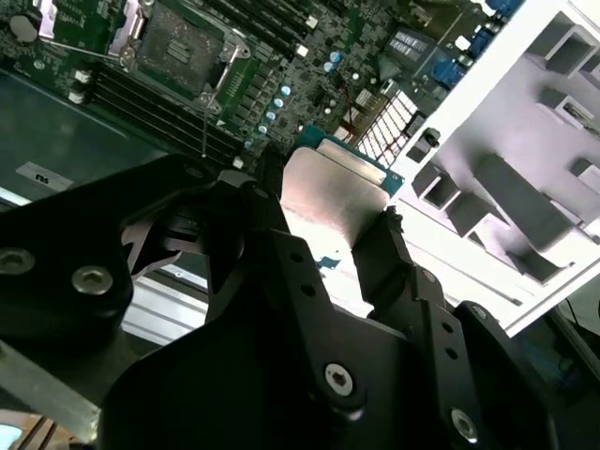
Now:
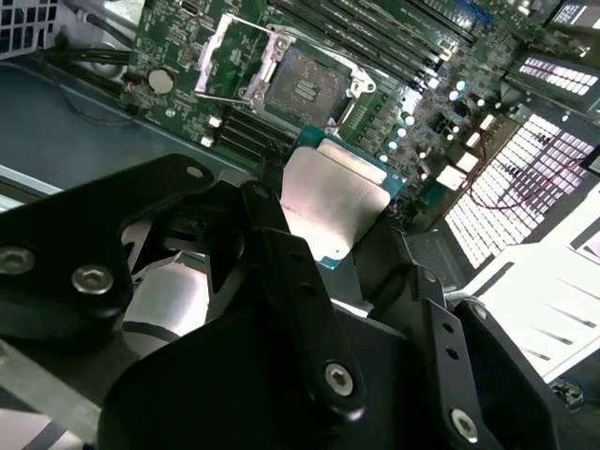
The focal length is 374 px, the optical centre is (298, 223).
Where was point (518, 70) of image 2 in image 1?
[389, 45]
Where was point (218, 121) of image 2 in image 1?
[85, 76]
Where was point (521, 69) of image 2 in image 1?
[391, 43]
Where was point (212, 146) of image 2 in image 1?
[83, 104]
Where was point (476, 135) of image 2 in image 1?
[355, 110]
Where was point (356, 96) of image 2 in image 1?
[230, 61]
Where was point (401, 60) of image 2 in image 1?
[274, 26]
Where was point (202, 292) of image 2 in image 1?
hidden
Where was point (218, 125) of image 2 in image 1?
[86, 81]
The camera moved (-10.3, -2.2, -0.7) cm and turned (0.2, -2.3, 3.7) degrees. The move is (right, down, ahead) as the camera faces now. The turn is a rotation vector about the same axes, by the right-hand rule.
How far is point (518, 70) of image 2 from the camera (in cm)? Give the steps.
In image 1: (389, 45)
Lens distortion: small
With the camera's turn undone = (389, 45) rotated by (-0.2, 2.3, -3.7) degrees = (393, 39)
Shift in x = 393 - 518 = -125 px
Pixels from centre = 393 - 298 = 95 px
Depth = (focal length · move right - pixels from centre · move ahead) / shift = (374 · (-10.3) - 95 · (-0.7)) / (-125) = (-3852.2 - (-66.5)) / (-125) = -3785.7 / (-125) = 30.3 cm
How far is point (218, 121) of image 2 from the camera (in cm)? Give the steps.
In image 1: (85, 76)
Lens distortion: small
With the camera's turn undone = (85, 76) rotated by (-0.2, 2.3, -3.7) degrees = (96, 94)
Shift in x = 96 - 218 = -122 px
Pixels from centre = 96 - 298 = -202 px
Depth = (focal length · move right - pixels from centre · move ahead) / shift = (374 · (-10.3) - (-202) · (-0.7)) / (-122) = (-3852.2 - 141.4) / (-122) = -3993.6 / (-122) = 32.7 cm
